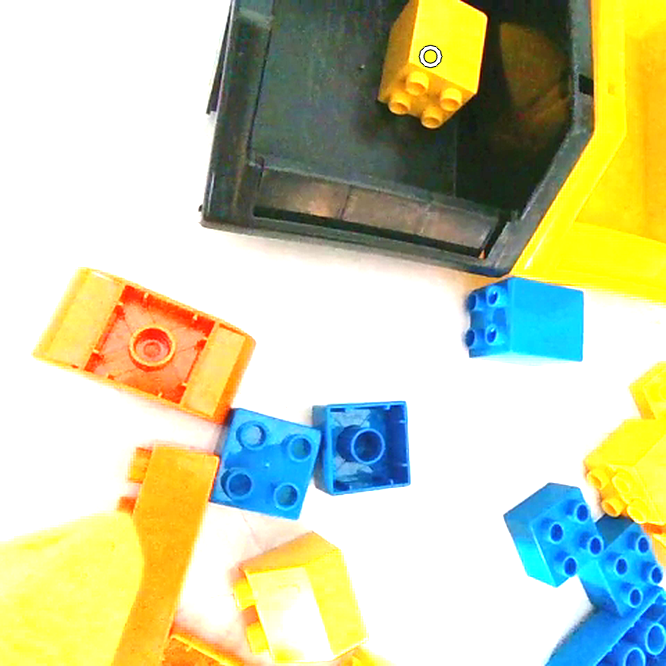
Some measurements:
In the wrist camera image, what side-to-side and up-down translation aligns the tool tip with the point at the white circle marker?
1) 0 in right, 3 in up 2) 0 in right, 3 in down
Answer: 1) 0 in right, 3 in up
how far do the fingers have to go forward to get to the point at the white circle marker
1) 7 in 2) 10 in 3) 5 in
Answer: 1) 7 in
